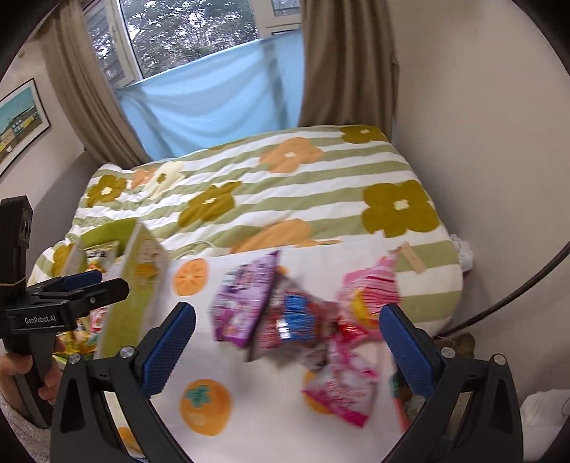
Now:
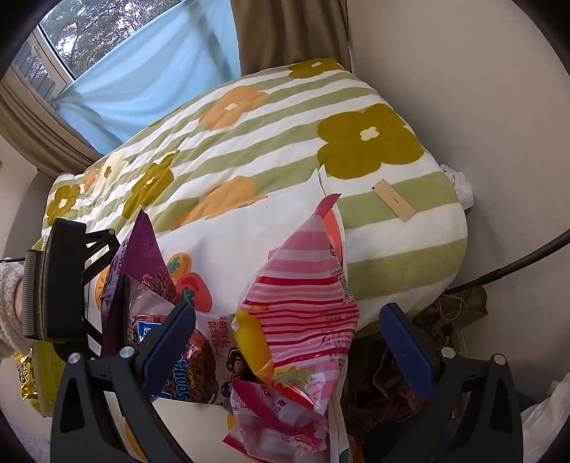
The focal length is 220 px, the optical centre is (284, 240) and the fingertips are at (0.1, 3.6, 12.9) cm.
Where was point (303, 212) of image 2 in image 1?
[369, 254]
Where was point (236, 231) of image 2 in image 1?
[324, 258]
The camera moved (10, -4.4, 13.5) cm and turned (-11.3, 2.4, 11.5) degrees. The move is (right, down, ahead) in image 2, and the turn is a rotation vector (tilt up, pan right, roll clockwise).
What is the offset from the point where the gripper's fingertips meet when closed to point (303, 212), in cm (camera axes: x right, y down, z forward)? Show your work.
Match in image 1: (369, 254)
Lens distortion: too large to triangulate
Depth by eye: about 21.0 cm
Right of the camera = (x - centre x) * depth / focal length = (303 - 284) * 21.0 / 220 = 1.8 cm
Down from the camera = (y - centre y) * depth / focal length = (212 - 240) * 21.0 / 220 = -2.7 cm
From the fingertips = (right, down, depth) - fingertips = (1.8, -2.7, 21.0) - (0.1, 3.6, 12.9) = (1.7, -6.3, 8.1) cm
Would closing now pinch that exact spot? no
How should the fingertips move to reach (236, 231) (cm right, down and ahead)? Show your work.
Match in image 1: (324, 258)
Lens distortion: small
With the camera's turn undone = (324, 258) rotated by (11.3, -2.4, -11.5) degrees = (313, 207)
Disparity in x = 313 - 236 = 77 px
Pixels from centre = 313 - 284 = 29 px
Depth = (focal length * move right - pixels from centre * move ahead) / disparity = (220 * 10 - 29 * 13.5) / 77 = (2200 - 391.5) / 77 = 1808.5 / 77 = 23.5 cm
Right of the camera = (x - centre x) * depth / focal length = (236 - 284) * 23.5 / 220 = -5.1 cm
Down from the camera = (y - centre y) * depth / focal length = (231 - 240) * 23.5 / 220 = -1.0 cm
From the fingertips = (right, down, depth) - fingertips = (-5.1, -1.0, 23.5) - (0.1, 3.6, 12.9) = (-5.2, -4.6, 10.6) cm
Would closing now pinch that exact spot? no
